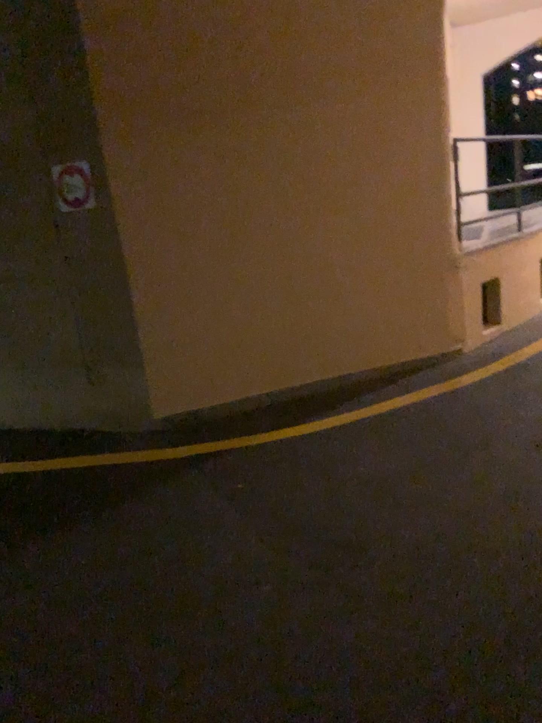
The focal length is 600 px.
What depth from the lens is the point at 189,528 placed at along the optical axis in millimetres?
2926

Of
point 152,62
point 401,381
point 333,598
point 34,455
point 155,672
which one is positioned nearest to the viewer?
point 155,672

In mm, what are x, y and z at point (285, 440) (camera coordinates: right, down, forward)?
(98, 556, 3814)

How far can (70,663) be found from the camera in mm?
2148

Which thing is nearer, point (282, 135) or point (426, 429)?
point (426, 429)

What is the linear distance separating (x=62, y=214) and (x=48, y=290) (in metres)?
0.57

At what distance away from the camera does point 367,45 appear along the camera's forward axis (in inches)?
175

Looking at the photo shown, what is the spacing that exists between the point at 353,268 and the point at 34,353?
8.25 feet

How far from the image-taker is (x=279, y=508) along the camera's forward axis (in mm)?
3004

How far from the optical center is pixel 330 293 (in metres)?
4.70

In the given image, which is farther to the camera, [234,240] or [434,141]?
[434,141]

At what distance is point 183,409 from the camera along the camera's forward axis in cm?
436

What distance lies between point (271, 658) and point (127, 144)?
3.15 metres

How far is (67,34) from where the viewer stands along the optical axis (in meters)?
3.58

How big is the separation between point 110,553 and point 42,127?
2.70 metres

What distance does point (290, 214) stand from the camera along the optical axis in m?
4.44

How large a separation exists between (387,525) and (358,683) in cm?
91

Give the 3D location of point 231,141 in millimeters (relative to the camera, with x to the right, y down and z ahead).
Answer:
(-266, -1478, 4156)

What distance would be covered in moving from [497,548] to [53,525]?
219 centimetres

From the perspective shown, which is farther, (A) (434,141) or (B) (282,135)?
(A) (434,141)

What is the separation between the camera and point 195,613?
2.31 meters

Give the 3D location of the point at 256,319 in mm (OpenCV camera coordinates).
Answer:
(-97, -258, 4484)

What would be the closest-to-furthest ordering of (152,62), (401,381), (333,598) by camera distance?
1. (333,598)
2. (152,62)
3. (401,381)
